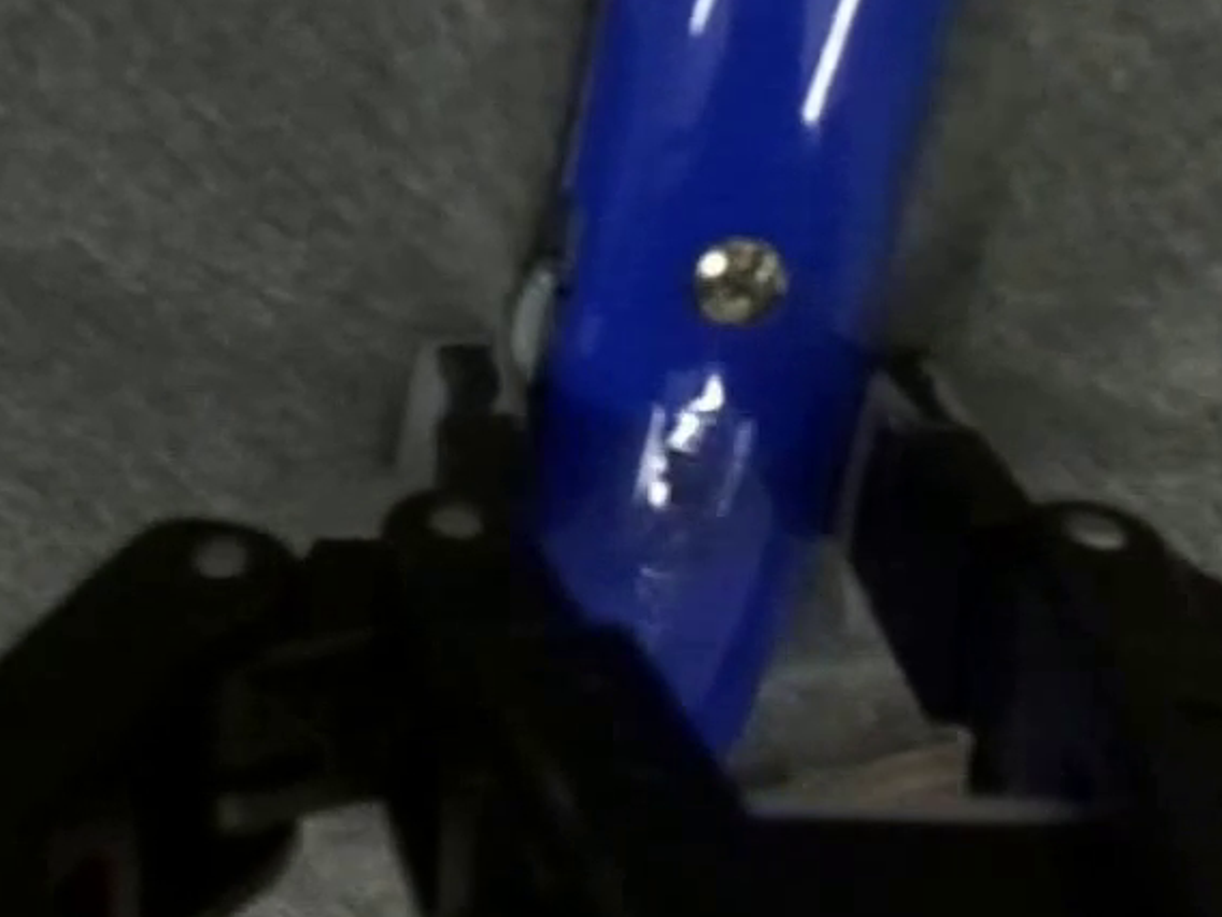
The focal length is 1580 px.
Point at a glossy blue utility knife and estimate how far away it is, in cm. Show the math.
Position in the image: (698, 315)
Endpoints: (575, 131), (897, 210)
Size in pixels = √((897 − 575)² + (210 − 131)²) = 332 px
True size ≈ 3.2 cm
Distance = focal length × true size / size in pixels = 1580 × 3.2 / 332 = 15.2 cm
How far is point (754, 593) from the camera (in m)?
0.169
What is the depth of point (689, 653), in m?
0.171
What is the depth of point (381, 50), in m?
0.159
